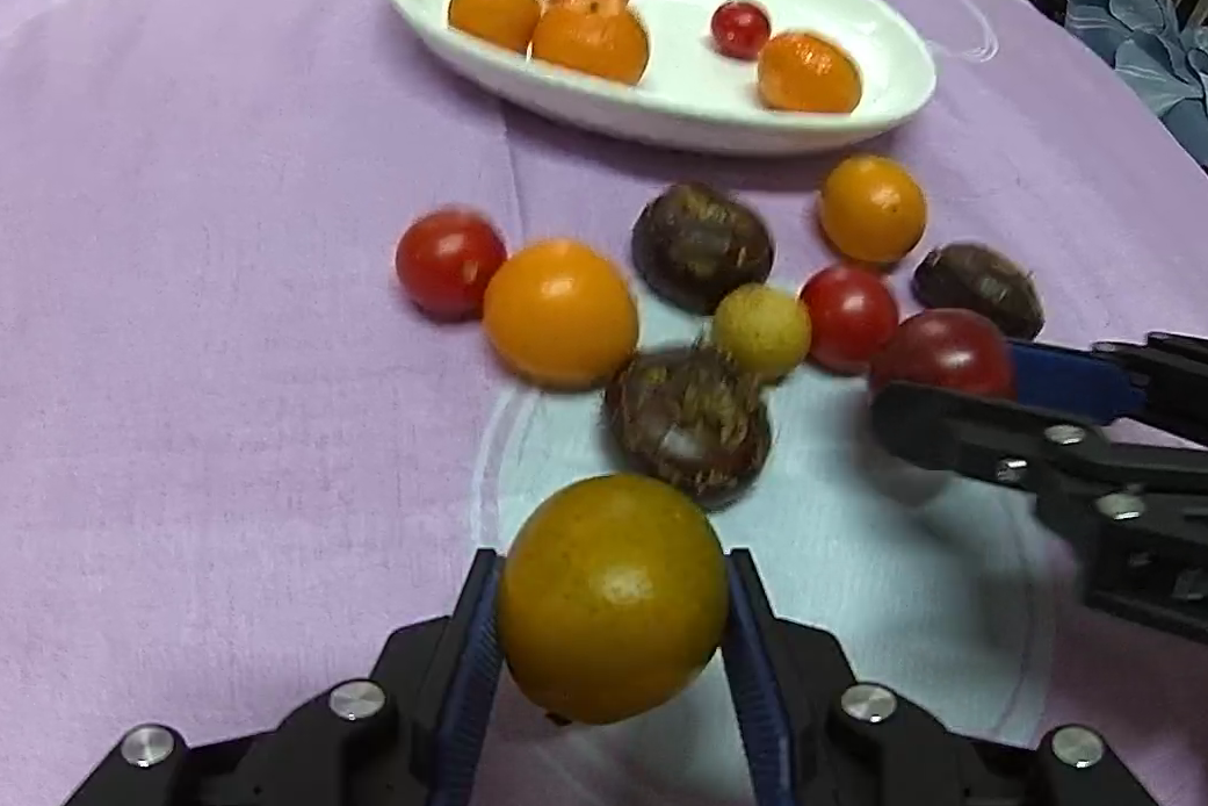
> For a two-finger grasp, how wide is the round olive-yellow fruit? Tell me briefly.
37 mm, roughly.
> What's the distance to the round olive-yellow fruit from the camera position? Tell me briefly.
About 97 mm.
